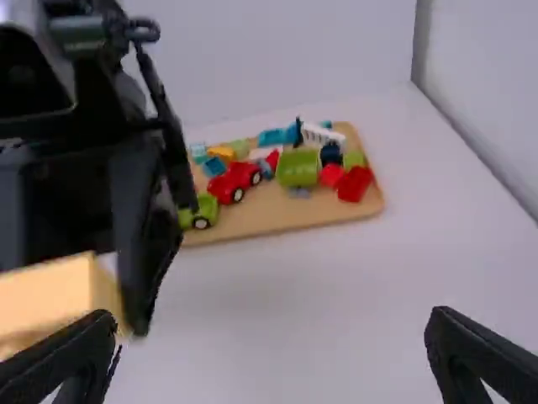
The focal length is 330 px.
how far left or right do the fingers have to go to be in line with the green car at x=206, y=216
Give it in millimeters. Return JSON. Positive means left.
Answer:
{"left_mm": 100}
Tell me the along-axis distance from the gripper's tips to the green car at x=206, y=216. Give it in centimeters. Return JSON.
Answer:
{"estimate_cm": 37.9}
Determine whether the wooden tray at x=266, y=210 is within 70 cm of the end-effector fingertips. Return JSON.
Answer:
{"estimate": true}
